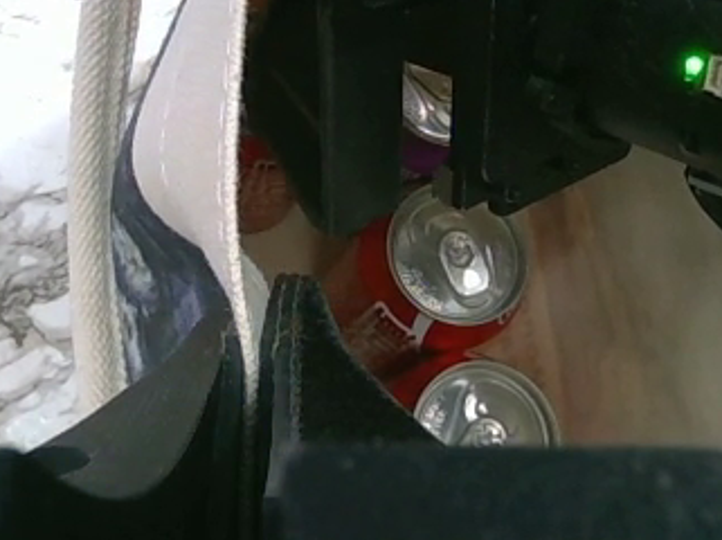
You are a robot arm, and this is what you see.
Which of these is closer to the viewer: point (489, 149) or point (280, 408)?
point (280, 408)

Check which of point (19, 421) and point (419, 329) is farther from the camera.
point (19, 421)

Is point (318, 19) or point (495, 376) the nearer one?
point (318, 19)

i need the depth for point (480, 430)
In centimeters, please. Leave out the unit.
30.8

